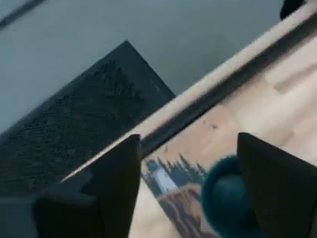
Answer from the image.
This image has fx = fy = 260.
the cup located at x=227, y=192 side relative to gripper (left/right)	right
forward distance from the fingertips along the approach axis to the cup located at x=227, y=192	10.0 cm
